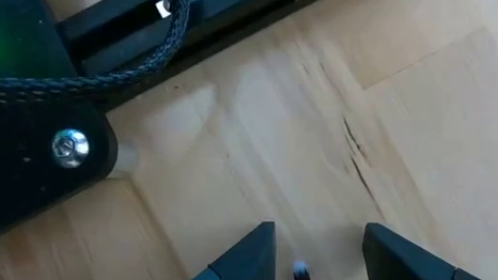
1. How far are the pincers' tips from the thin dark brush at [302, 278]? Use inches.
The gap is 0.5 inches.
